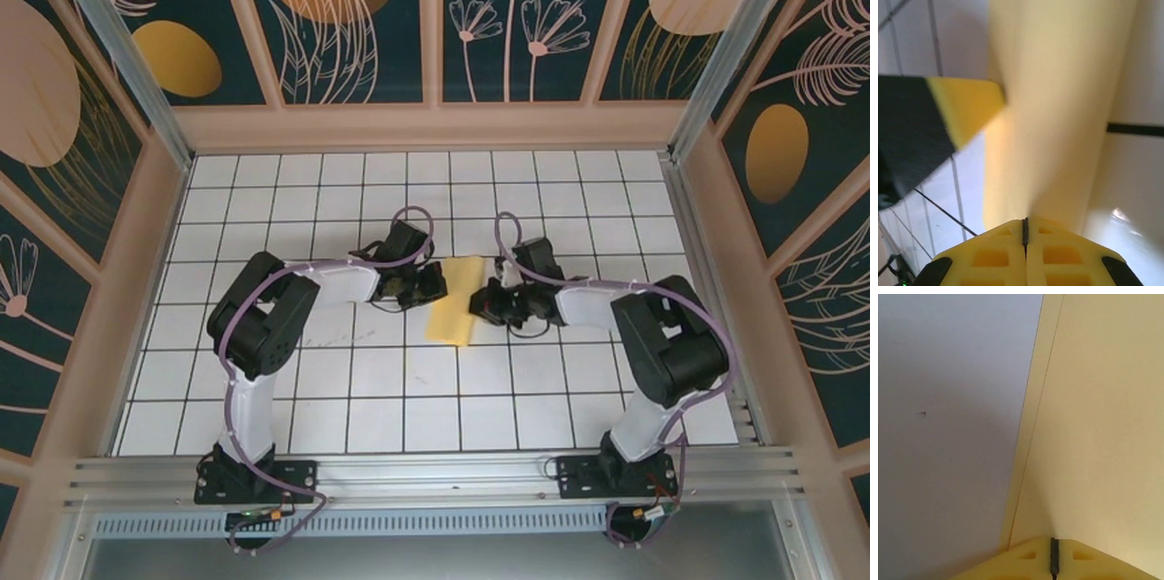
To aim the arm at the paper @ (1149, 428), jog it 1.3 inches right and 1.0 inches up.
